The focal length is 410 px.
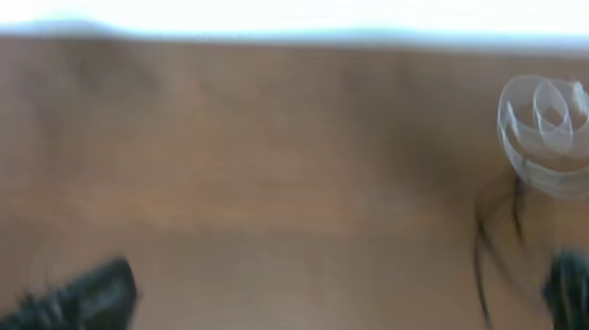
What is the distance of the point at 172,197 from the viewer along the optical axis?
60.5cm

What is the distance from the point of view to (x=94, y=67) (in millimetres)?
729

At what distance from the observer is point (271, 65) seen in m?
0.705

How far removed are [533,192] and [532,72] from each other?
0.228 m

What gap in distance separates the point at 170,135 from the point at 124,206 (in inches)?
4.90

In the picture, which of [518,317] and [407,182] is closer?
[518,317]

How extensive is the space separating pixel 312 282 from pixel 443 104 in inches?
13.68

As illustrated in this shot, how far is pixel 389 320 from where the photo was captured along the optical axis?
505mm

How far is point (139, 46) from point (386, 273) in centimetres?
57.1

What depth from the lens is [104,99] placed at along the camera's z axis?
0.697m

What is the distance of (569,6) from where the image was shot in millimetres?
606

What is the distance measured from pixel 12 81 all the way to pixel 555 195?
2.907ft

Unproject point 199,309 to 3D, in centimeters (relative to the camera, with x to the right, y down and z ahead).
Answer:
(-11.7, 17.9, 53.3)

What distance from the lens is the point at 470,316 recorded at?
49.8 cm

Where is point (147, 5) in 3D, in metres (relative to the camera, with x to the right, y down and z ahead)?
(-0.241, -0.264, 0.687)

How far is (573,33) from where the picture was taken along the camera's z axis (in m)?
0.652

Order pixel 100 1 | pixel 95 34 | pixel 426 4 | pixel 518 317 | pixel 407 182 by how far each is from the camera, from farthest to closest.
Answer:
pixel 95 34 > pixel 100 1 > pixel 426 4 > pixel 407 182 > pixel 518 317

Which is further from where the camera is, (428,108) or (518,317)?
(428,108)

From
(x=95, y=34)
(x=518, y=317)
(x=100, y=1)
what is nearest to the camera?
(x=518, y=317)

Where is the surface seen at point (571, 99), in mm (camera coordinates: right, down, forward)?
(454, -107, 627)

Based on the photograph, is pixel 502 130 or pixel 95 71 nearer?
pixel 502 130

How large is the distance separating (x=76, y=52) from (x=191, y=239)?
42.6 cm

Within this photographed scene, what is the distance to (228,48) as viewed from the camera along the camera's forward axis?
0.729 metres
